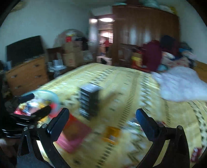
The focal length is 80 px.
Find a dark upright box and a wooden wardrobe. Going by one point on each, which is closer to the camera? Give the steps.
Dark upright box: at (89, 100), depth ≈ 35.4 cm
Wooden wardrobe: at (145, 32), depth ≈ 139.6 cm
Comparison: 35.4 < 139.6
Closer: dark upright box
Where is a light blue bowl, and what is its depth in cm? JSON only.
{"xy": [43, 94], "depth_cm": 41.8}
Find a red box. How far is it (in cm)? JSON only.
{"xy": [76, 133], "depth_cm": 28.1}
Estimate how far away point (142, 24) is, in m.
1.31
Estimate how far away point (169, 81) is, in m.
0.59
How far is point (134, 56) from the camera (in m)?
1.51
